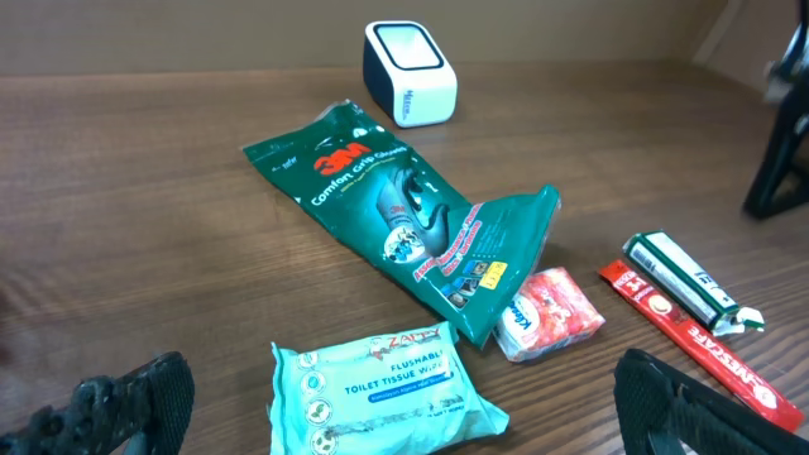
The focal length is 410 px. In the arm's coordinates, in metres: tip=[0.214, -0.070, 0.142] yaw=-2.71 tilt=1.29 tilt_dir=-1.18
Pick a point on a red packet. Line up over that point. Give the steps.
Red packet: pixel (717, 359)
Spot straight below the gripper: below the image
Gap right in the image ~ 0.251 m
Gap up in the image ~ 0.107 m
Image right, in the arm's axes = (cos(yaw), sin(yaw)) = (cos(-2.71), sin(-2.71)) = (-0.908, -0.418)
Image up, in the arm's axes = (-sin(yaw), cos(yaw)) = (0.418, -0.908)
Move = gap right * image right + gap up * image up = 0.251 * (-0.908, -0.418) + 0.107 * (0.418, -0.908) = (-0.183, -0.202) m
Target = tip + move = (0.214, -0.070) + (-0.183, -0.202) = (0.031, -0.272) m
Length of the move = sqrt((-0.183)**2 + (-0.202)**2) = 0.273 m
Already lined up (within 0.02 m)? 0.273 >= 0.02, so no
